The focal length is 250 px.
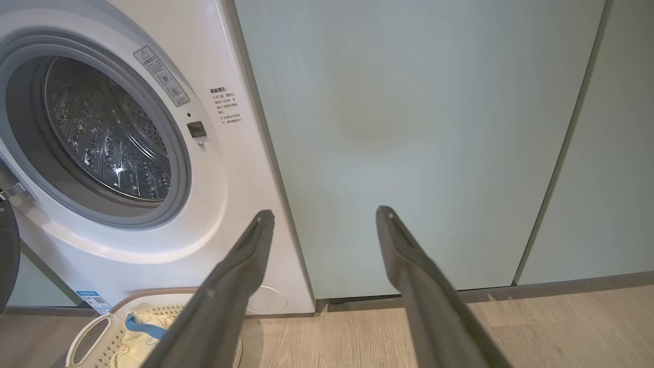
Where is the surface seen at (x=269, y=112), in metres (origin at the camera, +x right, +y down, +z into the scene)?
(-0.075, -0.095, 0.333)

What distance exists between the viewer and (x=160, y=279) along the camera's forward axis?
0.539 meters

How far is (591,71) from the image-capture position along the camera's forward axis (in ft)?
0.978

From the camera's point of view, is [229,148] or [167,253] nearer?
[229,148]

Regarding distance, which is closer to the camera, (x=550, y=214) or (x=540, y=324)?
(x=550, y=214)

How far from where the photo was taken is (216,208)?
0.439 meters

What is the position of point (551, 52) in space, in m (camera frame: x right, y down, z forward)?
(0.277, -0.161, 0.290)

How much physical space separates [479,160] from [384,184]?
0.143 meters

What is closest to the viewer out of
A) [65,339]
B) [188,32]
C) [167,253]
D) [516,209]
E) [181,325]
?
[181,325]

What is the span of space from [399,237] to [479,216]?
0.410 meters

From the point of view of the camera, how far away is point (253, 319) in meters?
0.613

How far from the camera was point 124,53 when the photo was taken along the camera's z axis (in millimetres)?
315

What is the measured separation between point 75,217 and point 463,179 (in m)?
0.723

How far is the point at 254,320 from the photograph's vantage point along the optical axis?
612 mm

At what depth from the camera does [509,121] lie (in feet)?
1.099

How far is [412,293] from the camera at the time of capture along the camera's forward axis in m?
0.072

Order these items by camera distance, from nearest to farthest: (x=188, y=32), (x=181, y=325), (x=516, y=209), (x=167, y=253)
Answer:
(x=181, y=325) < (x=188, y=32) < (x=516, y=209) < (x=167, y=253)

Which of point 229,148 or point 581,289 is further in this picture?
point 581,289

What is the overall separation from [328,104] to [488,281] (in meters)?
0.489

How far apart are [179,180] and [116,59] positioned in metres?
0.191

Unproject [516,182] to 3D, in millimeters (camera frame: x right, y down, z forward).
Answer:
(300, -1, 384)

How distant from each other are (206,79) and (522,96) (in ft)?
1.343

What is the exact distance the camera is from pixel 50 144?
44.7 cm
